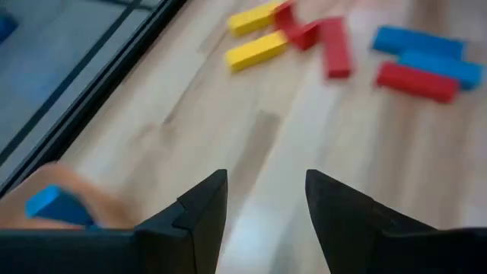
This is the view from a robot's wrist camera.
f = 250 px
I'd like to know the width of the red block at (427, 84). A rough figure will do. 0.03m
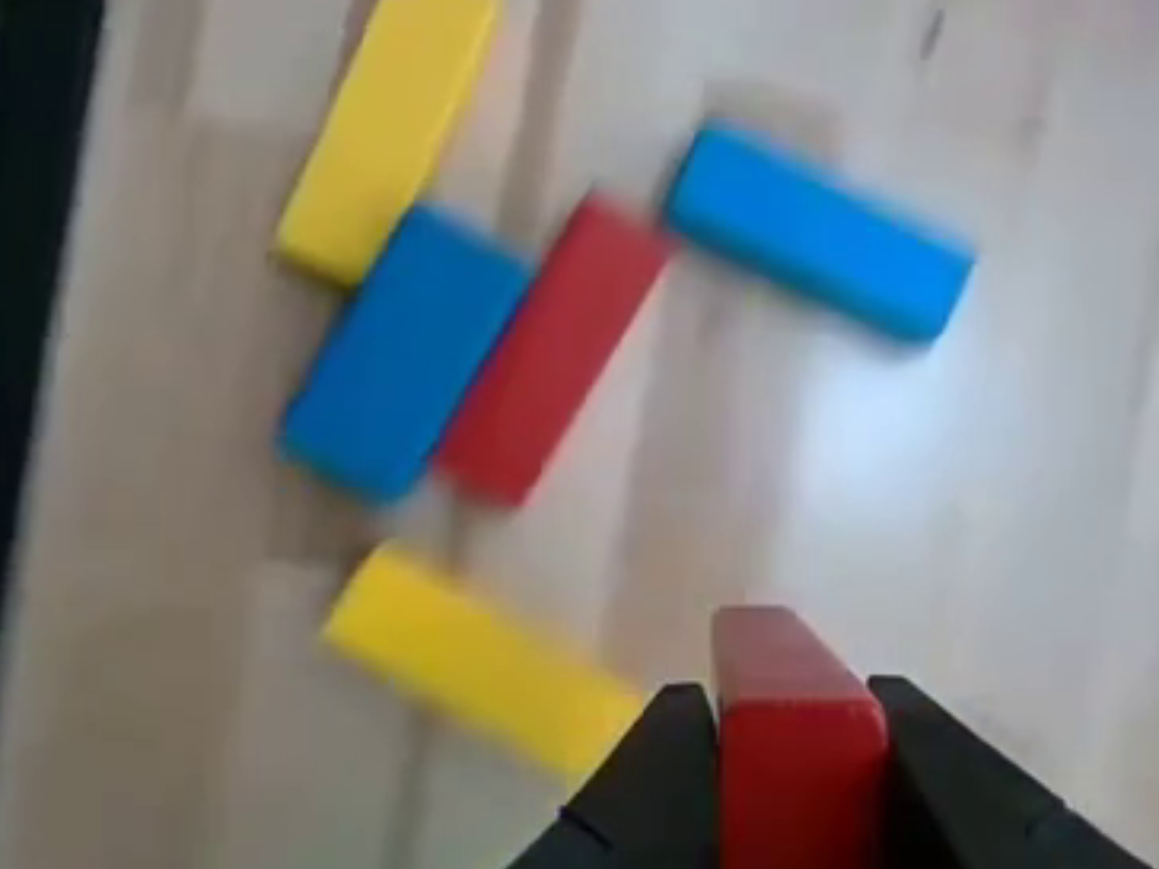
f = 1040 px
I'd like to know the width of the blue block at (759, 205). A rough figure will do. 0.03m
